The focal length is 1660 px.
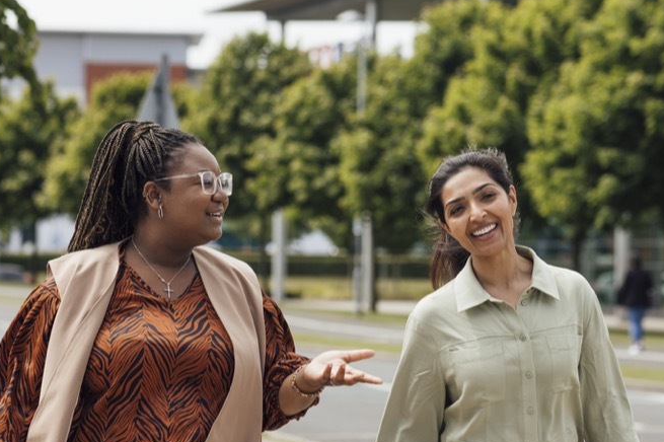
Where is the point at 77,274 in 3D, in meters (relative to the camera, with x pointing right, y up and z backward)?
(-0.57, -0.12, -3.70)

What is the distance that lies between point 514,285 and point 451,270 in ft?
0.95

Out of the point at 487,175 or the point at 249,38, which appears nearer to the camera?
the point at 487,175

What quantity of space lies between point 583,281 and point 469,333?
1.09ft

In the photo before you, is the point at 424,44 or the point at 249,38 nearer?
the point at 424,44

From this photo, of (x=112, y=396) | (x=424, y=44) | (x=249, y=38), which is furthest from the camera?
(x=249, y=38)

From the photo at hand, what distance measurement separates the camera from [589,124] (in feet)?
119

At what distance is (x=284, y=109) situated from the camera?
5284 centimetres

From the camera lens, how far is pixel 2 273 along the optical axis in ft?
251

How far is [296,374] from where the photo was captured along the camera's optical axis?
3768 millimetres

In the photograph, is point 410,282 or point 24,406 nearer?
point 24,406

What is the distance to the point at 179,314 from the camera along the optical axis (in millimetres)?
3710

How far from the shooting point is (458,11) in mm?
46800

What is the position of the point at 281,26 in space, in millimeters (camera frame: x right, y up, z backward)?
(-2115, 8108, -69799)

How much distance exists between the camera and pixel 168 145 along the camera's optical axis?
3.83m

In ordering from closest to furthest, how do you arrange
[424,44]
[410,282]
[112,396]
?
[112,396] → [424,44] → [410,282]

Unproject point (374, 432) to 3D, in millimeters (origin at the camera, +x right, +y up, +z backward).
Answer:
(408, -2030, -15851)

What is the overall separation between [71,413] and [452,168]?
124 centimetres

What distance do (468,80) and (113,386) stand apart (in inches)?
1579

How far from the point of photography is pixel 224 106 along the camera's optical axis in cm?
5968

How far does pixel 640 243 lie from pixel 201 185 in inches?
1909

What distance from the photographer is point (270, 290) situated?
63.2 meters

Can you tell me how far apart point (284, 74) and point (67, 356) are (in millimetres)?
57288
